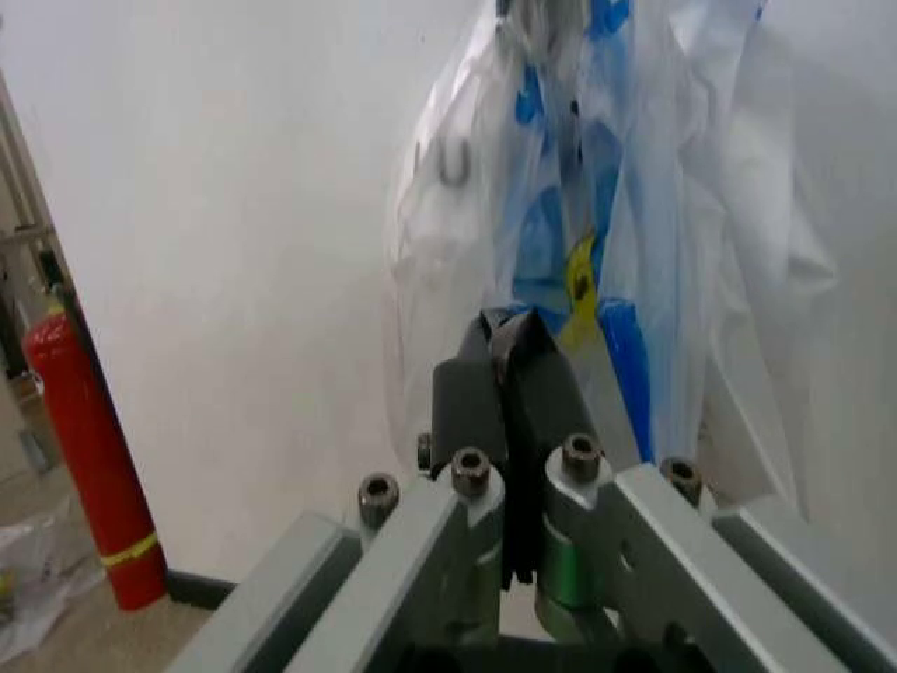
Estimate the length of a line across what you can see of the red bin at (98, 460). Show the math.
Physical size ≈ 10.2 cm
Edges: (70, 471), (127, 450)
Size in pixels = sqrt((127 - 70)^2 + (471 - 450)^2) = 61 px
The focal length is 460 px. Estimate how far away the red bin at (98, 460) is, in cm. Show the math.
Depth = focal length * physical size / size in pixels = 460 * 10.2 / 61 = 76.9 cm
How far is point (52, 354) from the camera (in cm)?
74.1
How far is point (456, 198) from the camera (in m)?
0.386
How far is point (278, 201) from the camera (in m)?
0.516
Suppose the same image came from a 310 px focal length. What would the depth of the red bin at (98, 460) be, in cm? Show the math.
Depth = focal length * physical size / size in pixels = 310 * 10.2 / 61 = 51.8 cm
